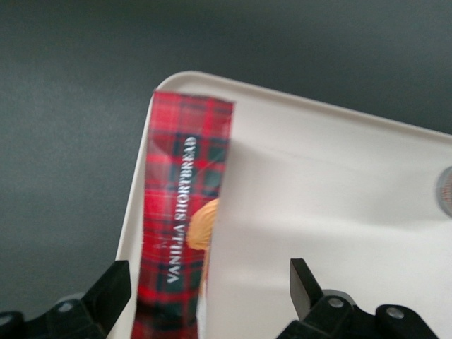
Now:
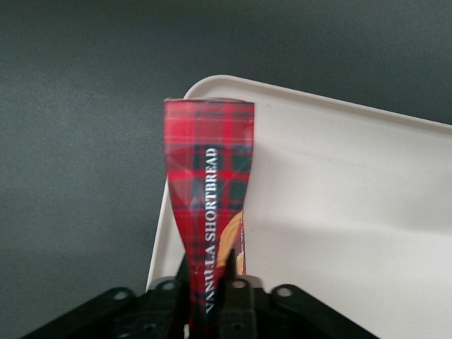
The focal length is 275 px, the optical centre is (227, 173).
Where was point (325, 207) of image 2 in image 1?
[290, 201]
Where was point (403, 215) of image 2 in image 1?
[366, 211]
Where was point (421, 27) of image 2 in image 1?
[385, 33]
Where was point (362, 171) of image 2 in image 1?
[327, 168]
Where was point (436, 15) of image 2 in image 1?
[399, 22]
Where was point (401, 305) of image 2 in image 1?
[362, 296]
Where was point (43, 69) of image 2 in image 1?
[17, 60]
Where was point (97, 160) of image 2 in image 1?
[69, 151]
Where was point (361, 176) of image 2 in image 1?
[326, 172]
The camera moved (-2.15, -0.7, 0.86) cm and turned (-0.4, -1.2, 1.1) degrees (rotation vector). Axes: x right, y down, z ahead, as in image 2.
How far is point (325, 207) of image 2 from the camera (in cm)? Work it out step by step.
Match in image 1: (290, 201)
Lens distortion: small
Without the rotation = (290, 201) rotated by (0.4, 1.2, -1.1) degrees = (297, 198)
Parallax in x = 297 - 325 = -28 px
Pixels from centre = 297 - 227 = 70 px
Depth = (focal length * move right - pixels from centre * move ahead) / parallax = (275 * (-2.15) - 70 * 0.86) / (-28) = (-591.25 - 60.2) / (-28) = -651.45 / (-28) = 23.3 cm
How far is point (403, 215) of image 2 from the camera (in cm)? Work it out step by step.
Match in image 1: (366, 211)
Lens distortion: small
Without the rotation = (366, 211) rotated by (0.4, 1.2, -1.1) degrees = (374, 207)
Parallax in x = 374 - 403 = -29 px
Pixels from centre = 374 - 227 = 147 px
Depth = (focal length * move right - pixels from centre * move ahead) / parallax = (275 * (-2.15) - 147 * 0.86) / (-29) = (-591.25 - 126.42) / (-29) = -717.67 / (-29) = 24.7 cm
